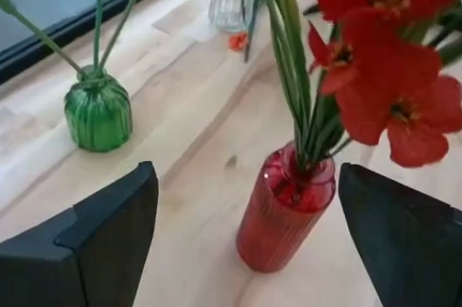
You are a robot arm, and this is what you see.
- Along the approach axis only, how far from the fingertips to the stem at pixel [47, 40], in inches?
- 7.1 in
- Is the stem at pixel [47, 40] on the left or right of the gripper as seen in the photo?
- left
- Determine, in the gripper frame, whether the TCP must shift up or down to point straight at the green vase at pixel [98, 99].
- down
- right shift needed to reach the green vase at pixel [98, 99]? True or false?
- false
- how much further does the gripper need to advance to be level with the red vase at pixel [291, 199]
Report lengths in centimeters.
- 9.5 cm
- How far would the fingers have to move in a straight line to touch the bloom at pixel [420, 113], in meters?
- 0.054 m
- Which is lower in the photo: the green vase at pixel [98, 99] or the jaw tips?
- the jaw tips
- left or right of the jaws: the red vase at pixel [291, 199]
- right
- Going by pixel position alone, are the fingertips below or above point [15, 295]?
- above
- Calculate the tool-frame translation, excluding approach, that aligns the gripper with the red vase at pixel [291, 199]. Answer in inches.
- 1.4 in right; 2.8 in down
